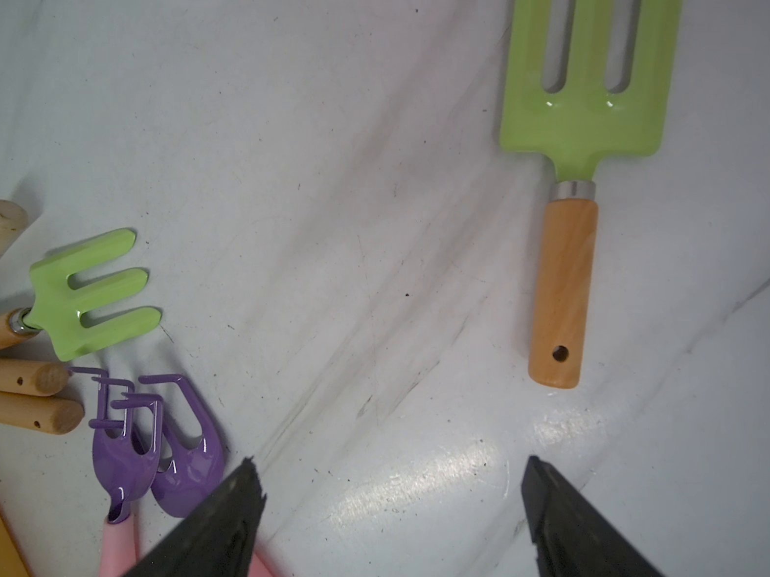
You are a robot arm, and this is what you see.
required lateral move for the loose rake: right
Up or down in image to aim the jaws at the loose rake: up
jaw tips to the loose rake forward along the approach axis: 71 millimeters
